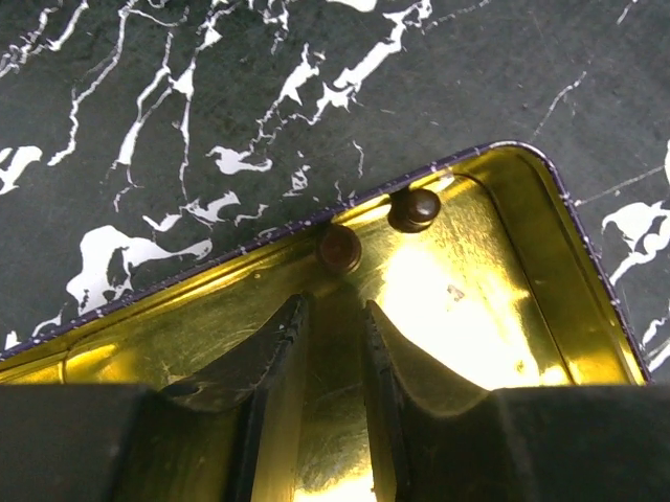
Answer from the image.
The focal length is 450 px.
10 inches — is the surface at (408,22) closer than that to the camera? Yes or no? Yes
What is the depth value of the surface at (625,235)? In inches, please. About 6.5 inches
Tell me how far into the scene the surface at (193,217) sits, measured from the camera. In inches, please. About 6.6 inches
I need to know: is the surface at (451,124) over 4 inches from the camera? Yes or no? Yes
What distance separates the surface at (451,124) from the surface at (193,217)? In inches, please. About 4.0 inches
does the surface at (340,78) exceed 3 inches in distance from the camera
Yes or no? Yes
For this image, determine the depth of the surface at (199,246). In inches, please. About 6.6 inches
